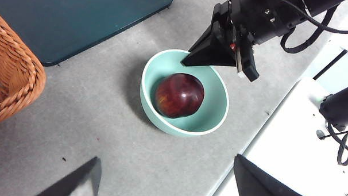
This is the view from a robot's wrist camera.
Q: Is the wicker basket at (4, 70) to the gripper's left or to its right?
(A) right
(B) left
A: B
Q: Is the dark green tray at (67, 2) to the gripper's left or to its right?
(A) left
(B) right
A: A
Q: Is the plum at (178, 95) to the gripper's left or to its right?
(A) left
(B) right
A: B
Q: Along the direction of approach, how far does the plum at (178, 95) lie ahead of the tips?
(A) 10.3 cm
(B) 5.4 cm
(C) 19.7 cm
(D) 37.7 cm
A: C
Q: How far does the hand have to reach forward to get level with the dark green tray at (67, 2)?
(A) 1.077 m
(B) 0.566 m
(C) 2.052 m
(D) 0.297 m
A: D
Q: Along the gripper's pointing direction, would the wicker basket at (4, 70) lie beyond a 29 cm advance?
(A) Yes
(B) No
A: B
